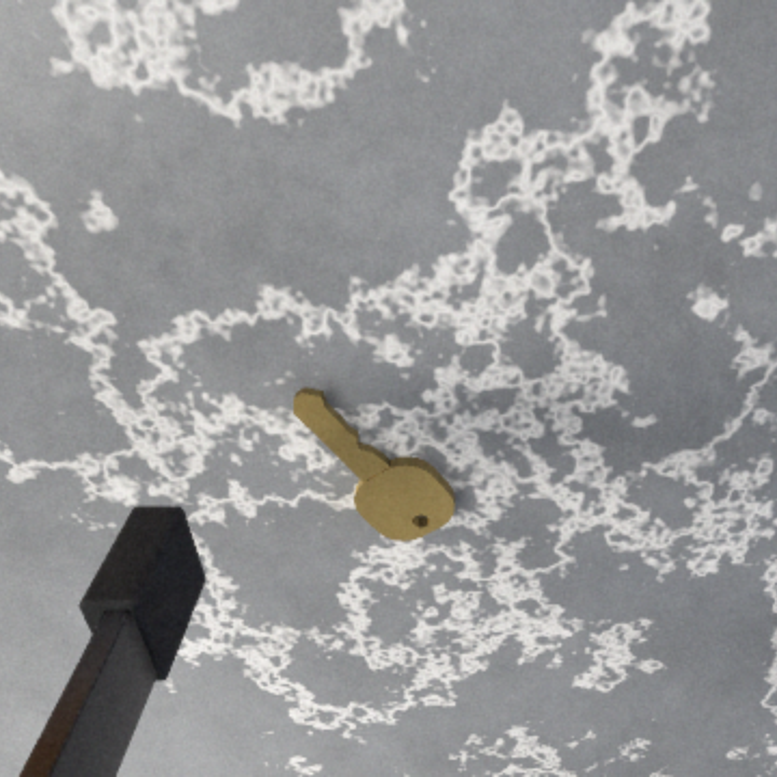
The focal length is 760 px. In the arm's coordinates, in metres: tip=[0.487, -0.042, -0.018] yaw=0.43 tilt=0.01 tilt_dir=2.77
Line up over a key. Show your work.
Key: at (380, 478)
Spot straight below the gripper: (492, 416)
Gap right in the picture ~ -0.026 m
Gap up in the picture ~ -0.014 m
Picture right, in the arm's axes = (cos(yaw), sin(yaw)) = (cos(0.43), sin(0.43)) = (0.909, 0.417)
Picture up, in the arm's axes = (-sin(yaw), cos(yaw)) = (-0.417, 0.909)
Move = gap right * picture right + gap up * picture up = -0.026 * (0.909, 0.417) + (-0.014) * (-0.417, 0.909) = (-0.018, -0.024) m
New position = tip + move = (0.487, -0.042) + (-0.018, -0.024) = (0.469, -0.066) m
Distance to move = sqrt((-0.018)**2 + (-0.024)**2) = 0.030 m
Lined up before the move (within 0.02 m)? 0.030 >= 0.02, so no
